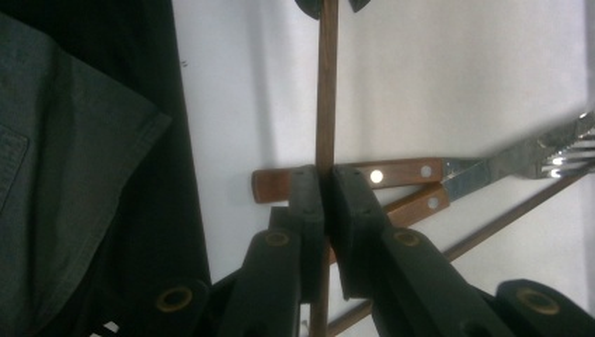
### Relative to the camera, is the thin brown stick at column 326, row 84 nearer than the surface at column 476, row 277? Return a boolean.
true

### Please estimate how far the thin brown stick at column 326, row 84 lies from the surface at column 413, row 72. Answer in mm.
That's roughly 92 mm.

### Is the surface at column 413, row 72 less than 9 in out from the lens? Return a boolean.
true

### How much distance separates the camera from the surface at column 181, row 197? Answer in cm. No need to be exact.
20 cm.

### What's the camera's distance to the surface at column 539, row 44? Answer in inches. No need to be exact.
It's 7 in away.

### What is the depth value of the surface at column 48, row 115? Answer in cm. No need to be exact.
Around 19 cm.

